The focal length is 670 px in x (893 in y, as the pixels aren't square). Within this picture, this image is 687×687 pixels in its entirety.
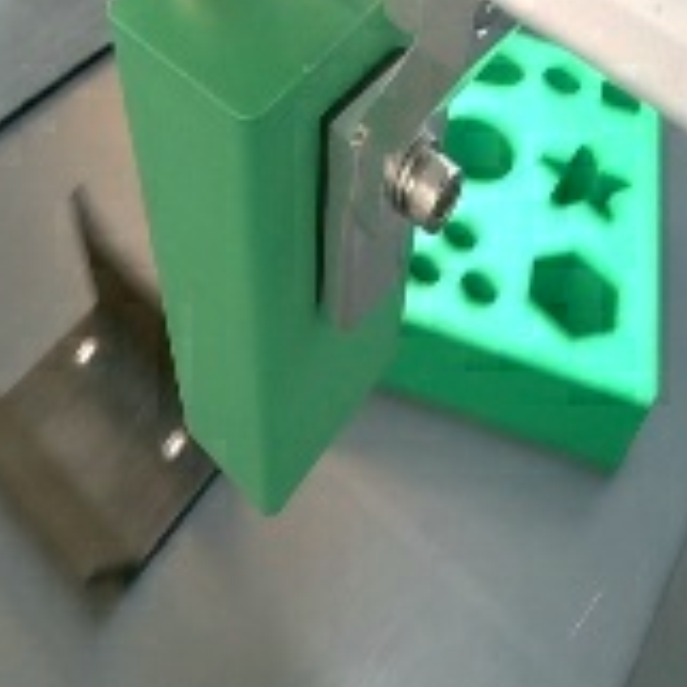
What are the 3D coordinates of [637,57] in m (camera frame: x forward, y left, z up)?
(0.065, -0.027, 0.020)

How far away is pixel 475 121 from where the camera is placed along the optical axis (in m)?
0.45

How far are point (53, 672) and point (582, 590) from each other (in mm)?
263

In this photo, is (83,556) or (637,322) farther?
(637,322)

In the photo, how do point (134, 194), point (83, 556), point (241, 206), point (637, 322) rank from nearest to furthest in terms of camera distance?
point (241, 206)
point (83, 556)
point (637, 322)
point (134, 194)

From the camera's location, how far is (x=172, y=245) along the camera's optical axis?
5.39 inches

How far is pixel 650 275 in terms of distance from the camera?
38.8 cm

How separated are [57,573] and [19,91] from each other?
0.31 m

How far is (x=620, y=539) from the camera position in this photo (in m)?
0.36

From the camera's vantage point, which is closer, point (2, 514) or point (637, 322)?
point (2, 514)

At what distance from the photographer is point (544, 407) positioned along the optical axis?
1.209ft

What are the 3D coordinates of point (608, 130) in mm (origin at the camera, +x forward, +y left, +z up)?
(450, -170, 104)

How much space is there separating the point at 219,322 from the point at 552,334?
26.0 cm

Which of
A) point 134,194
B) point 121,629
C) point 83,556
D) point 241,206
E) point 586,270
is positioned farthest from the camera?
point 134,194

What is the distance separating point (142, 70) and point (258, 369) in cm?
5.0

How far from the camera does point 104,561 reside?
0.992 feet

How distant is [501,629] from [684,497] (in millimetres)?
125

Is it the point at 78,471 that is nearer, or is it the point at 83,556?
the point at 83,556

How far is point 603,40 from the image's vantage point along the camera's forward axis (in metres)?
0.07

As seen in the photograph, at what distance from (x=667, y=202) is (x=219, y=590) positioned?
0.38 meters

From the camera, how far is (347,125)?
0.373 ft

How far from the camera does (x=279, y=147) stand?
0.11 meters

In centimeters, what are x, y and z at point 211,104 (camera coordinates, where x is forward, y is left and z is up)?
(10.7, 2.2, 2.9)
